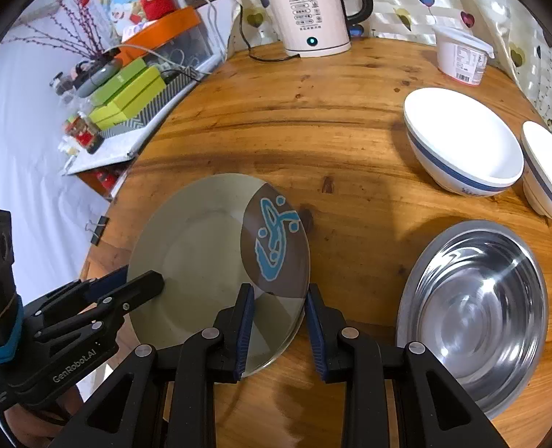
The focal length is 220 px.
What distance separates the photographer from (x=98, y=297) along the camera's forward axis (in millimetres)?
131

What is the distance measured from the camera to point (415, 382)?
0.147 feet

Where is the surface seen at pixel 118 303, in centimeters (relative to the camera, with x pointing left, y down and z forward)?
(10.0, 4.9, 10.9)

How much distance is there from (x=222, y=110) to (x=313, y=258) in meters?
0.278

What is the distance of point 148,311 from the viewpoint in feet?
0.460

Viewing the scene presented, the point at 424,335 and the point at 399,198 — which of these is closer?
the point at 424,335

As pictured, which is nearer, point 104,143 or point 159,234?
point 159,234

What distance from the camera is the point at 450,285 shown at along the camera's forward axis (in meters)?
0.115

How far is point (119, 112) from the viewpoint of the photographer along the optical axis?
14.92 inches

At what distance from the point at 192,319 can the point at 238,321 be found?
68mm

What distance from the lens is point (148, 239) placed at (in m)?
0.165

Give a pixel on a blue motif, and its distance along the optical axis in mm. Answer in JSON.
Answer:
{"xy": [274, 246], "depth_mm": 133}

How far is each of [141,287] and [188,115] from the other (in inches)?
12.86

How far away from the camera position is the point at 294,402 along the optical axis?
11.6cm

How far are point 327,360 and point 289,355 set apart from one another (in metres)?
0.082

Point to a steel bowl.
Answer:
[476,313]

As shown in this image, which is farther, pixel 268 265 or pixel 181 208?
pixel 181 208

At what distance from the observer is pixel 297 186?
19.9 centimetres

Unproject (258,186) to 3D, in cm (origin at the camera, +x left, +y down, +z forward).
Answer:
(1.2, -2.6, 15.2)
